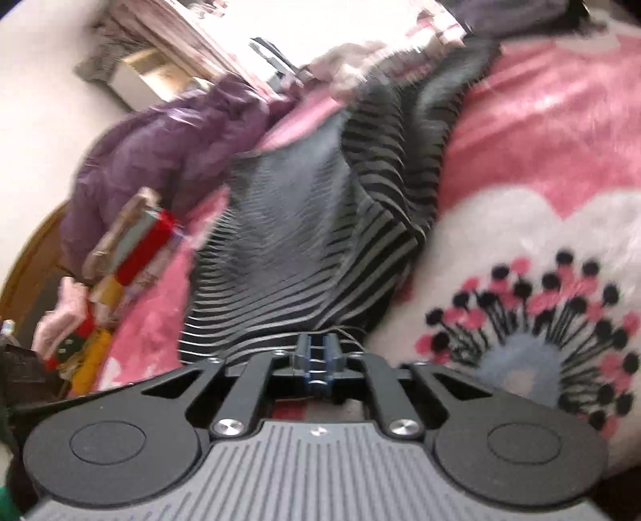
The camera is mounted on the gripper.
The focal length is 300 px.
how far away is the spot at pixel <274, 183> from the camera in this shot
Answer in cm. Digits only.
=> 39.7
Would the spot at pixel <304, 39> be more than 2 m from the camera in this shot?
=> yes
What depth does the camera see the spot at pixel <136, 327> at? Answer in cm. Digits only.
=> 48.0
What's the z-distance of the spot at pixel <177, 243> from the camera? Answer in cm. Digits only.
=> 63.4
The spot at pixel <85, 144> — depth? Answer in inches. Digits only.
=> 56.1
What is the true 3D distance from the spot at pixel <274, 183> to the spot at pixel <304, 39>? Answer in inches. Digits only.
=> 130.5
